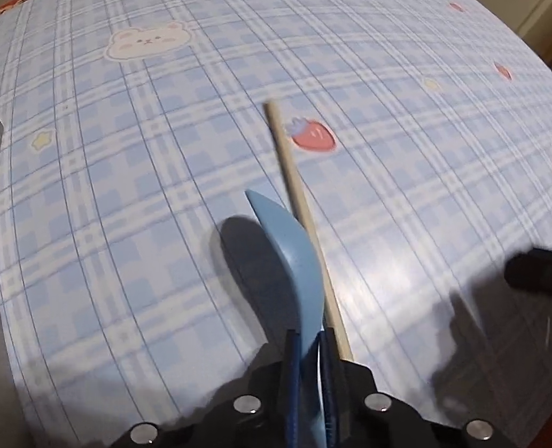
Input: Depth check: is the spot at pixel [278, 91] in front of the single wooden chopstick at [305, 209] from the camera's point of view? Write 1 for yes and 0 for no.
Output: 0
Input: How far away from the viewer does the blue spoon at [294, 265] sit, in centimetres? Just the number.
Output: 12.2
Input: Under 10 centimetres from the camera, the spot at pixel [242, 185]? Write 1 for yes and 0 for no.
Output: 0
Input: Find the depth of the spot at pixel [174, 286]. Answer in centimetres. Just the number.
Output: 13.8
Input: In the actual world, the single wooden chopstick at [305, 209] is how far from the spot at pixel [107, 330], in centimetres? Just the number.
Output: 11.0
